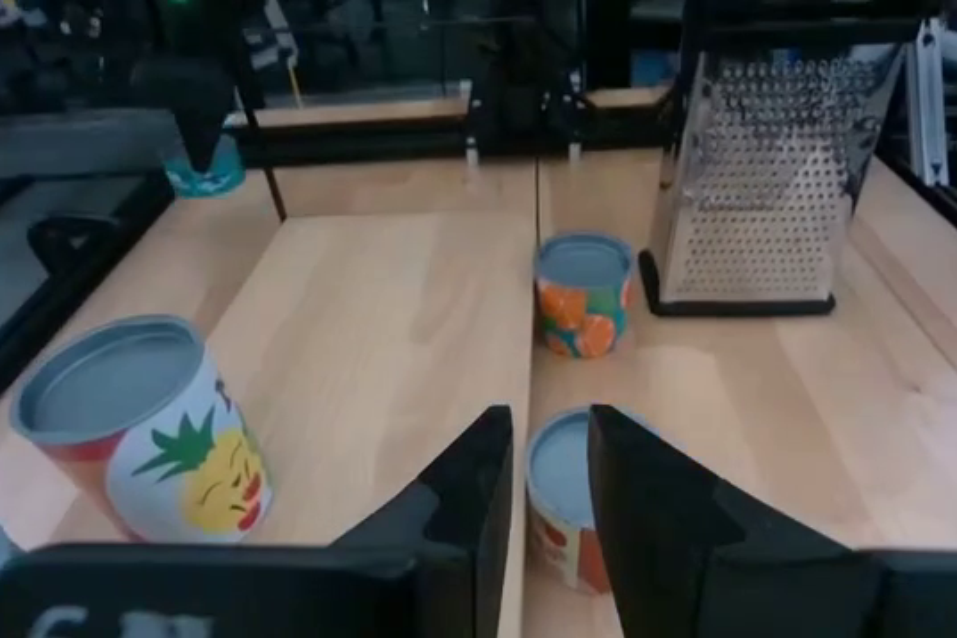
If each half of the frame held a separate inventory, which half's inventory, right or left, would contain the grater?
right
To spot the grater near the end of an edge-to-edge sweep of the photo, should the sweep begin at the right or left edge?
left
